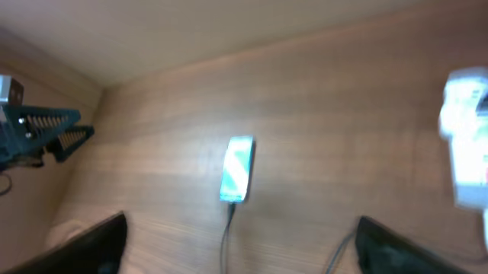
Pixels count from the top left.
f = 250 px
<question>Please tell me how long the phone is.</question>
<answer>About 15.8 centimeters</answer>
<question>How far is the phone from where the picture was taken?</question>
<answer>About 59.2 centimeters</answer>
